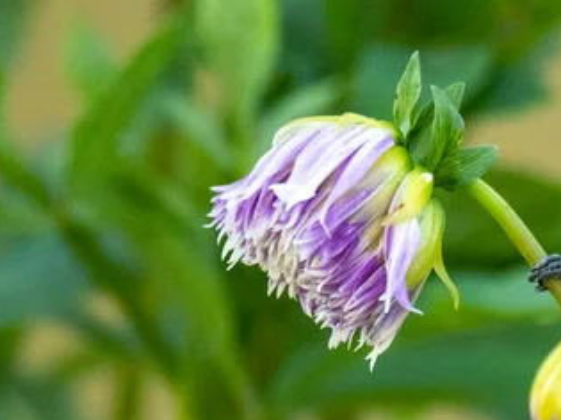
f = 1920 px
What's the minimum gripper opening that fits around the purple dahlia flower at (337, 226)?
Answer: 4.1 centimetres
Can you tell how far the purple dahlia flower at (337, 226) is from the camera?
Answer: 36.1 centimetres
